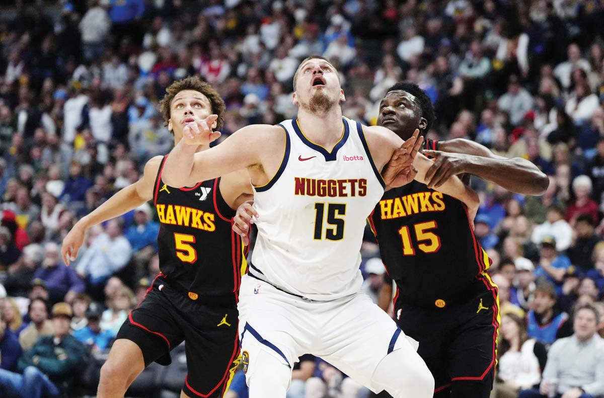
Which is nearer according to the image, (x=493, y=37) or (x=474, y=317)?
(x=474, y=317)

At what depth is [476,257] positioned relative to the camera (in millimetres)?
6152

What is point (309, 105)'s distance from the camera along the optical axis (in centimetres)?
540

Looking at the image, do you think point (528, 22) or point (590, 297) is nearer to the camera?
point (590, 297)

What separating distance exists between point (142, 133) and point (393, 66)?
5.56m

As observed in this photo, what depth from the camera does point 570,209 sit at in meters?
12.4

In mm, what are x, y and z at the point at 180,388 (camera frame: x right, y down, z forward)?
(-1422, 2214, 9555)

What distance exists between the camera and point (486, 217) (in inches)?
508

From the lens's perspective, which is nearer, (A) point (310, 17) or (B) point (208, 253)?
(B) point (208, 253)

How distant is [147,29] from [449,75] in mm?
9244

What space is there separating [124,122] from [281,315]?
14.0m

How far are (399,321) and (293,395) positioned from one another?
3527 mm

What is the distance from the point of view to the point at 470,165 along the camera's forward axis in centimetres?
539

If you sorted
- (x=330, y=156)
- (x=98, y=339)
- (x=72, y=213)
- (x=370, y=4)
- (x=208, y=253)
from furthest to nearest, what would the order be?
(x=370, y=4) > (x=72, y=213) > (x=98, y=339) > (x=208, y=253) > (x=330, y=156)

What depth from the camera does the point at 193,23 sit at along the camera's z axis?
21.0m

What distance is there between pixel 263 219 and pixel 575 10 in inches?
498

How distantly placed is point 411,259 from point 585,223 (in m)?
6.15

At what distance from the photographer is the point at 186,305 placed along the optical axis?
6.45 m

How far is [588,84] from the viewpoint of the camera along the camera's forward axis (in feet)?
46.5

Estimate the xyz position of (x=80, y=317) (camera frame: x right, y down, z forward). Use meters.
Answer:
(-3.19, 1.70, 11.77)

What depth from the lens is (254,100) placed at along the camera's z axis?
55.9ft

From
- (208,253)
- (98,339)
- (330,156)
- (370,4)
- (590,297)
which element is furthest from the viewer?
(370,4)

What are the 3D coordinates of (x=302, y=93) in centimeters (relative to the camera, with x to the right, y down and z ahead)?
(0, -70, 544)
